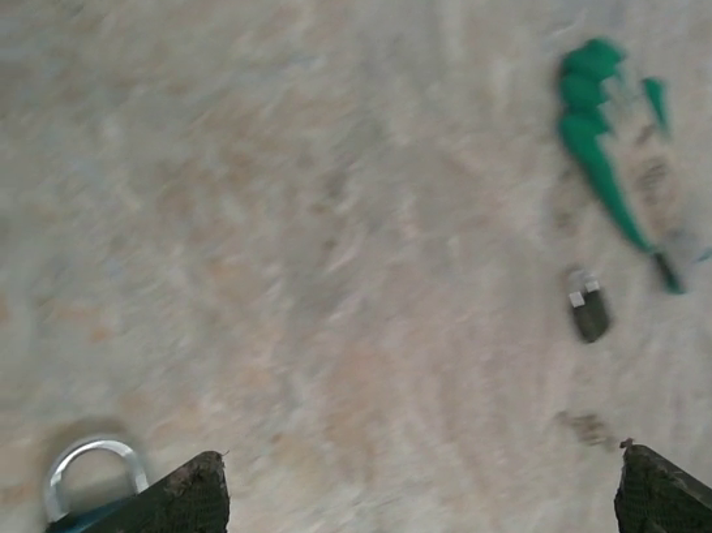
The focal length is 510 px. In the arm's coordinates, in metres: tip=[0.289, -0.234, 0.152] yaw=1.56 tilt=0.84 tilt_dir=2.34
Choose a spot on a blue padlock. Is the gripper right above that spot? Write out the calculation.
Blue padlock: at (65, 525)
Going straight down, the gripper lands at: (200, 402)
Gap right in the image ≈ -0.046 m
Gap up in the image ≈ -0.038 m
Image right, in the arm's axes = (cos(yaw), sin(yaw)) = (cos(1.56), sin(1.56)) = (0.011, 1.000)
Image up, in the arm's axes = (-sin(yaw), cos(yaw)) = (-1.000, 0.011)
Move = gap right · image right + gap up · image up = -0.046 · (0.011, 1.000) + (-0.038) · (-1.000, 0.011) = (0.037, -0.046) m
Goal = tip + move = (0.289, -0.234) + (0.037, -0.046) = (0.326, -0.280) m
Length of the move = √(0.037² + (-0.046)²) = 0.059 m
Lined up (within 0.02 m)? 0.059 ≥ 0.02, so no
